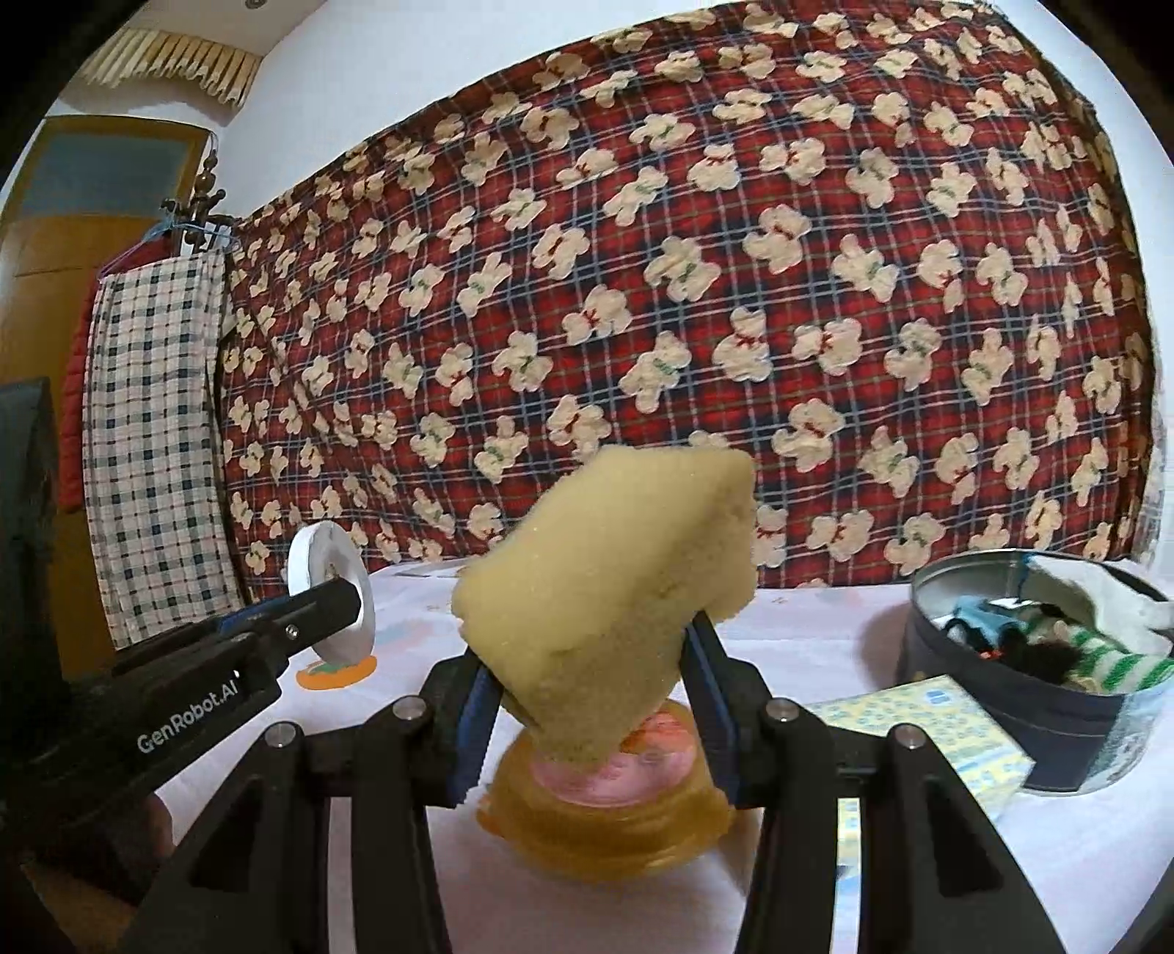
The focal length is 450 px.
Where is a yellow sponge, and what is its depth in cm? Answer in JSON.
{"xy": [577, 610], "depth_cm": 9.1}
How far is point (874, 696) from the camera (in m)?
0.18
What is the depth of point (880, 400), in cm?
38.1
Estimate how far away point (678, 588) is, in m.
0.10
